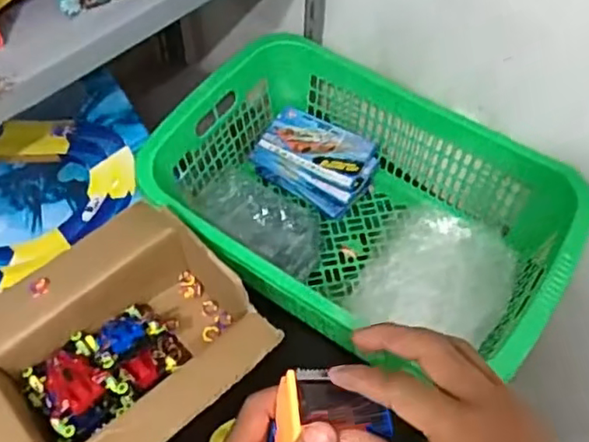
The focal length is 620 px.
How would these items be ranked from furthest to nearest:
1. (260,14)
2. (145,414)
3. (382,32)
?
(260,14) → (382,32) → (145,414)

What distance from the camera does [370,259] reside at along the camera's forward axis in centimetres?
94.8

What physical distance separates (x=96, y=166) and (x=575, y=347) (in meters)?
0.90

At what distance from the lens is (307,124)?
3.322ft

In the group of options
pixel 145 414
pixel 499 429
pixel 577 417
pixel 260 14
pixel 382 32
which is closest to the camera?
pixel 499 429

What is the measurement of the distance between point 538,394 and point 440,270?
1.735 ft

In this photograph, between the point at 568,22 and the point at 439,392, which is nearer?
the point at 439,392

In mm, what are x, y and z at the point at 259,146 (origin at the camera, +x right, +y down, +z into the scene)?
(-56, -120, 1007)

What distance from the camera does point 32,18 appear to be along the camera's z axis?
2.221ft

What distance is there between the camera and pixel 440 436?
0.30 meters

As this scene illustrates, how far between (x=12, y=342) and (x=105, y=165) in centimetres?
32.2

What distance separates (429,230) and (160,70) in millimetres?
773

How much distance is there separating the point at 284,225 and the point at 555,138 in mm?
441

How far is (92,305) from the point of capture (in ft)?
2.79

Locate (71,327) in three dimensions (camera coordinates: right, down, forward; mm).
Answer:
(-295, 141, 832)

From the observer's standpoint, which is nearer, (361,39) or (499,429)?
(499,429)

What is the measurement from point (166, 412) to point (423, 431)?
458mm

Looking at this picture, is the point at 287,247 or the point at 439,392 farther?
the point at 287,247

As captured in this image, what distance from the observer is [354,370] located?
1.144ft

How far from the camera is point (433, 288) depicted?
869 mm

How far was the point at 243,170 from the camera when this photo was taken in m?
1.05

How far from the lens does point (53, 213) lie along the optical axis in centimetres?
95.3

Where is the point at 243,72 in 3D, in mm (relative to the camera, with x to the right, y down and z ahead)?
(-76, -224, 943)
